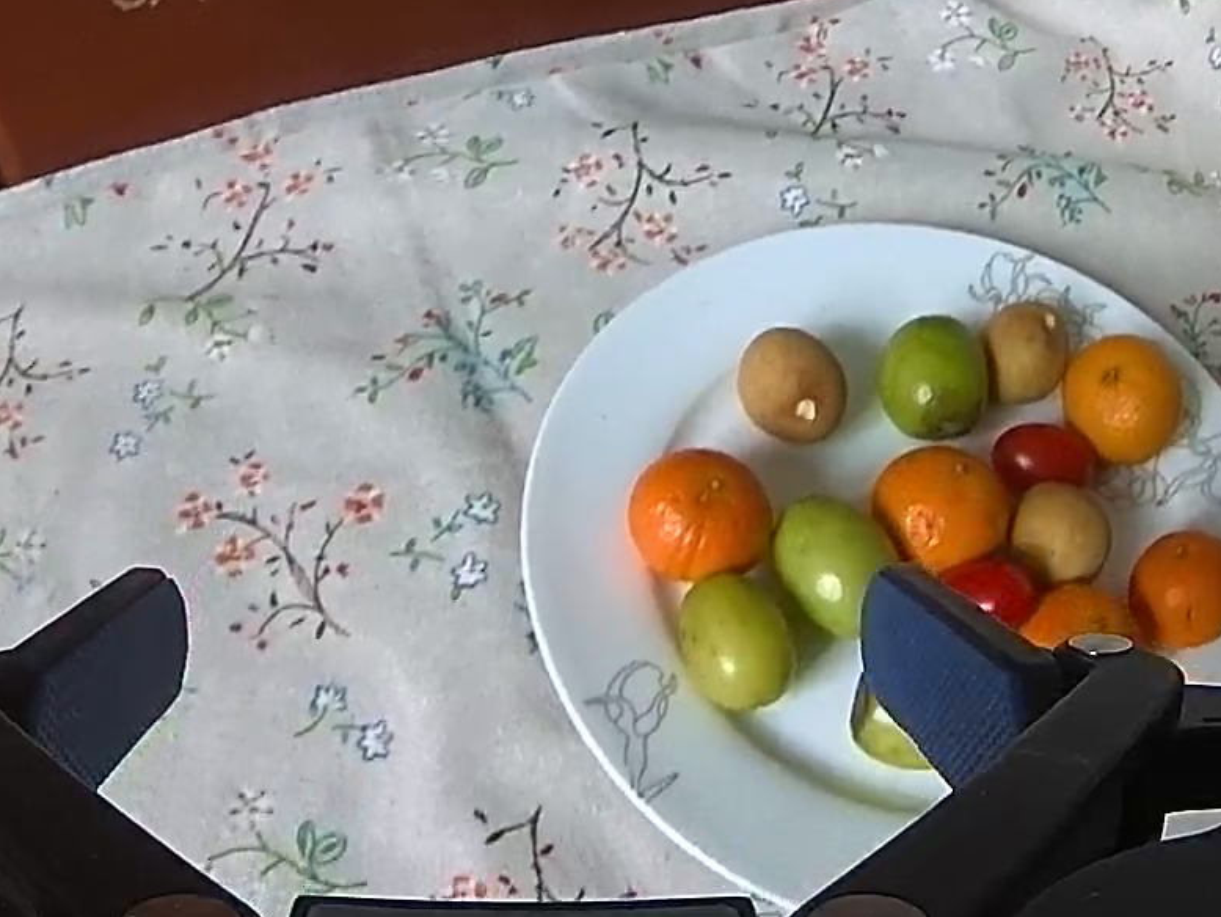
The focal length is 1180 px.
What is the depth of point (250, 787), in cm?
24.4
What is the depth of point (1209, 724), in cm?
8.1
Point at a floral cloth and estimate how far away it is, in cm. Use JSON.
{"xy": [267, 358], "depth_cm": 32.4}
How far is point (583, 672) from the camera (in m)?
0.246
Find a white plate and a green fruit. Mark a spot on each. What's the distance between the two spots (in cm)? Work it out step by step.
White plate: at (772, 798), depth ≈ 22.8 cm
Green fruit: at (824, 550), depth ≈ 25.0 cm
Difference across the image ≈ 5.2 cm
Depth difference = 25.0 - 22.8 = 2.2 cm
Total distance = sqrt(difference across the image^2 + depth difference^2) = sqrt(5.2^2 + 2.2^2) = 5.6 cm
